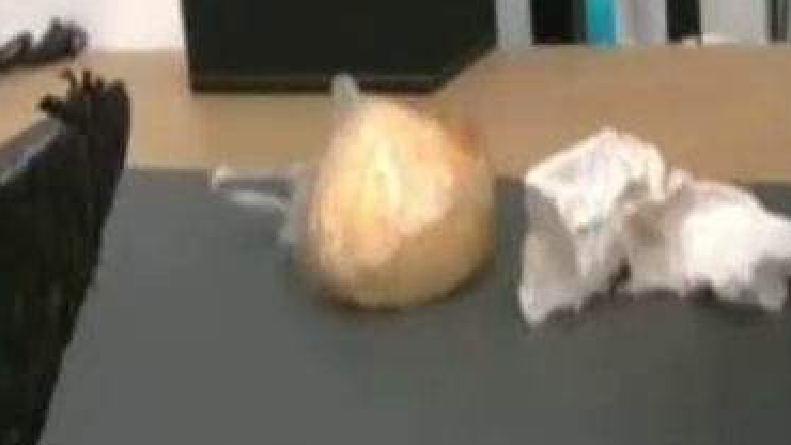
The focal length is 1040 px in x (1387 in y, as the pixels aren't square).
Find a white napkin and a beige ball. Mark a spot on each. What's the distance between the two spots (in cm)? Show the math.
White napkin: at (616, 210), depth: about 38.6 cm
Beige ball: at (402, 210), depth: about 41.2 cm
Offset in the image plane: about 8.1 cm
Depth offset = 41.2 - 38.6 = 2.6 cm
Distance = sqrt(offset in the image plane^2 + depth offset^2) = sqrt(8.1^2 + 2.6^2) = 8.5 cm
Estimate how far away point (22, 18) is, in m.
1.006
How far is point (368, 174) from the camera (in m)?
0.417
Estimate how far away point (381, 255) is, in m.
0.409
